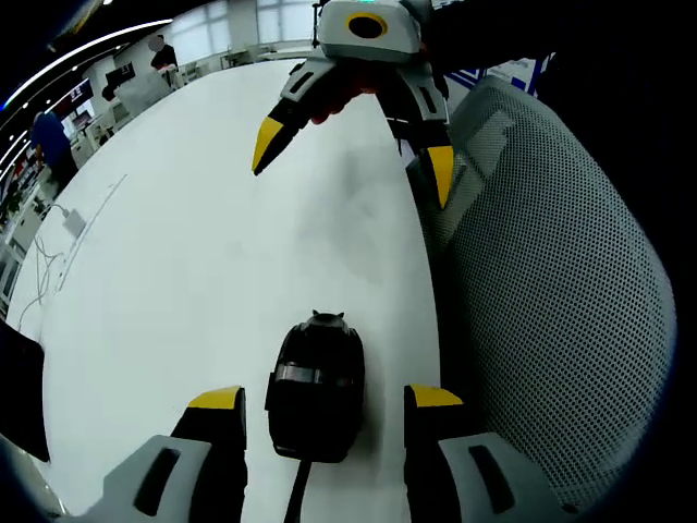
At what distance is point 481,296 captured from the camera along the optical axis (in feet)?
0.581

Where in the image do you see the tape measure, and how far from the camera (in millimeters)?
(317,376), 92 millimeters

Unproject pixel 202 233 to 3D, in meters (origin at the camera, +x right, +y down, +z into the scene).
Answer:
(-0.155, -0.048, 0.236)

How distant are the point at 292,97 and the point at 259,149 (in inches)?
2.07

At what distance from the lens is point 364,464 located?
13.3 centimetres

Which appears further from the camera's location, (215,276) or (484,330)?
(215,276)

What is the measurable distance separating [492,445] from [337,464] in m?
0.137

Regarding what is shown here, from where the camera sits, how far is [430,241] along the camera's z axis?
25.9 centimetres

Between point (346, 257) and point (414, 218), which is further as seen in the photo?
point (414, 218)

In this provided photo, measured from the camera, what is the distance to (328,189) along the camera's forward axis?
277mm

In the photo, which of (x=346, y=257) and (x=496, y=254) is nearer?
(x=496, y=254)

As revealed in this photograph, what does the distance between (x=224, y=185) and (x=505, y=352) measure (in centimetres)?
36.9

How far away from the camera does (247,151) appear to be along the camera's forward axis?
12.85 inches

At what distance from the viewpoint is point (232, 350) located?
0.175 metres

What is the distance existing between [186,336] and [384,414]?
184 mm

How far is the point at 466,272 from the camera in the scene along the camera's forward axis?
0.201 metres

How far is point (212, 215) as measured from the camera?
25.1 centimetres

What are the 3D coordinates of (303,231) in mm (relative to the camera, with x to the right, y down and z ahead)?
(-34, -46, 240)
